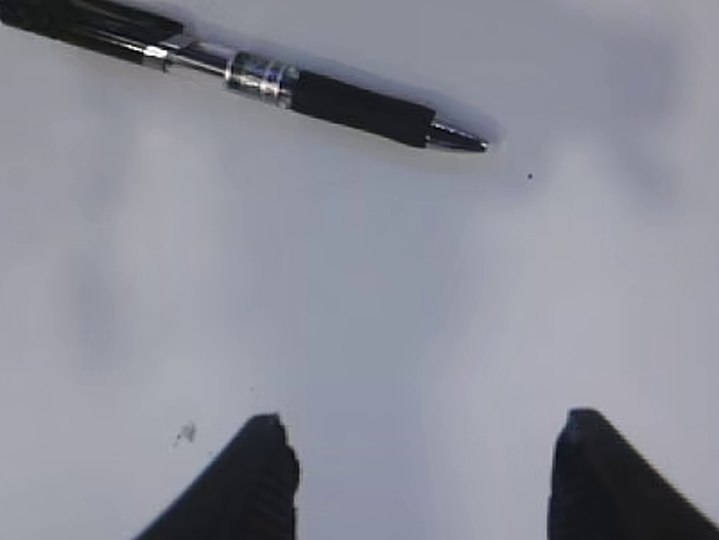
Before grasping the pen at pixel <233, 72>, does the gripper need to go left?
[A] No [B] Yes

B

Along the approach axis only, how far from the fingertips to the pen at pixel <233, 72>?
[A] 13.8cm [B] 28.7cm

A

